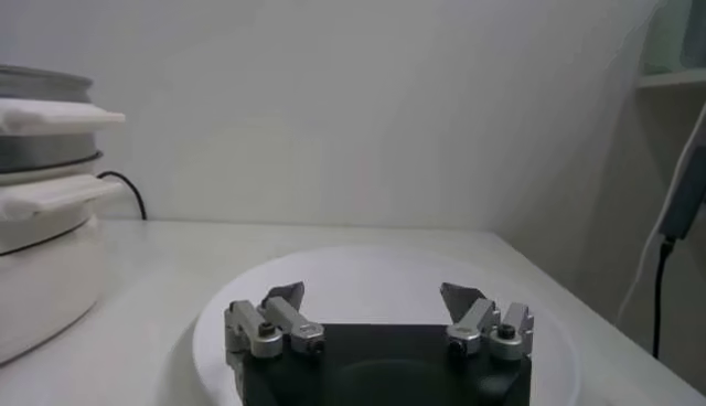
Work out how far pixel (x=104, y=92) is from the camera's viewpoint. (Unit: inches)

23.3 in from the camera.

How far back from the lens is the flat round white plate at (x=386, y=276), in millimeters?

Looks like 458 mm.

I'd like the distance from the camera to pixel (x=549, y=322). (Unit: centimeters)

33.3 cm or so.

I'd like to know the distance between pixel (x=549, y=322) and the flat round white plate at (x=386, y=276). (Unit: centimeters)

Around 19.0 cm.

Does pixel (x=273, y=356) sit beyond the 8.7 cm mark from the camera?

Yes

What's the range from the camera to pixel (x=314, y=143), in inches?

24.5 in or so.

